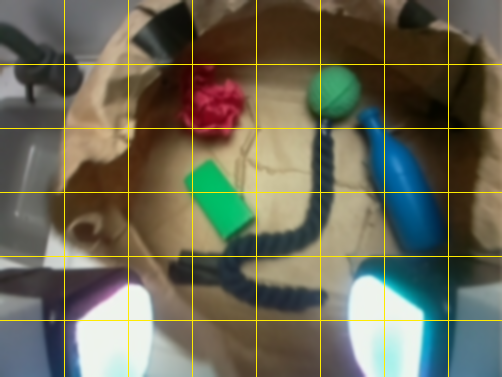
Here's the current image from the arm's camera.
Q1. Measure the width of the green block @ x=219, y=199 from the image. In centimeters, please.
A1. 2.9 centimetres

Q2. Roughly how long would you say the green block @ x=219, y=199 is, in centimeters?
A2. 6.0 centimetres

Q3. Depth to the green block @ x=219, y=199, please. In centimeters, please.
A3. 19.7 centimetres

